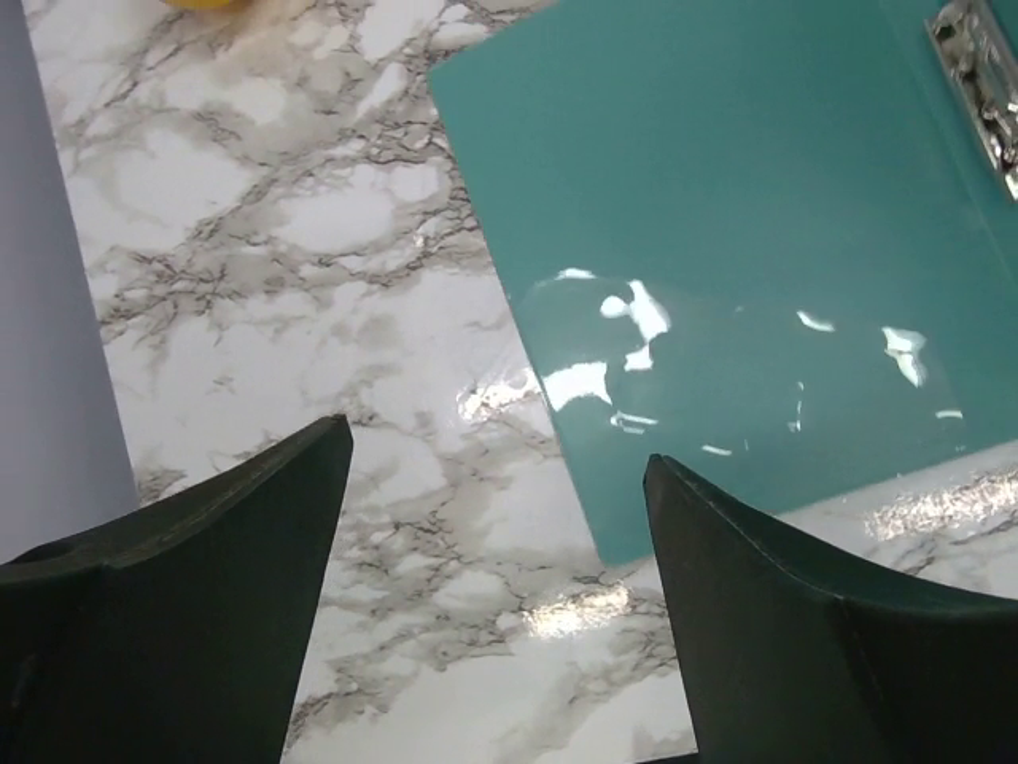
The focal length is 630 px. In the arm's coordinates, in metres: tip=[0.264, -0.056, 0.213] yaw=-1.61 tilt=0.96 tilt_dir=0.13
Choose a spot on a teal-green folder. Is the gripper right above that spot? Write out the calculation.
Teal-green folder: pixel (748, 215)
Where the gripper would land: (588, 445)
Error right in the picture ≈ 0.086 m
Error up in the picture ≈ 0.120 m
Picture right, in the arm's axes = (cos(yaw), sin(yaw)) = (cos(-1.61), sin(-1.61)) = (-0.039, -0.999)
Picture up, in the arm's axes = (-sin(yaw), cos(yaw)) = (0.999, -0.039)
Move = error right × picture right + error up × picture up = 0.086 × (-0.039, -0.999) + 0.120 × (0.999, -0.039) = (0.117, -0.091) m
Target = tip + move = (0.264, -0.056) + (0.117, -0.091) = (0.381, -0.147) m
Distance to move = √(0.117² + (-0.091)²) = 0.148 m
Lined up (within 0.02 m)? 0.148 ≥ 0.02, so no
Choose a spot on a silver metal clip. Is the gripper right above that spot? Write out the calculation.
Silver metal clip: pixel (971, 40)
Where the gripper would land: (588, 445)
Error right in the picture ≈ 0.192 m
Error up in the picture ≈ 0.199 m
Picture right, in the arm's axes = (cos(yaw), sin(yaw)) = (cos(-1.61), sin(-1.61)) = (-0.039, -0.999)
Picture up, in the arm's axes = (-sin(yaw), cos(yaw)) = (0.999, -0.039)
Move = error right × picture right + error up × picture up = 0.192 × (-0.039, -0.999) + 0.199 × (0.999, -0.039) = (0.191, -0.200) m
Target = tip + move = (0.264, -0.056) + (0.191, -0.200) = (0.455, -0.256) m
Distance to move = √(0.191² + (-0.200)²) = 0.277 m
Lined up (within 0.02 m)? 0.277 ≥ 0.02, so no
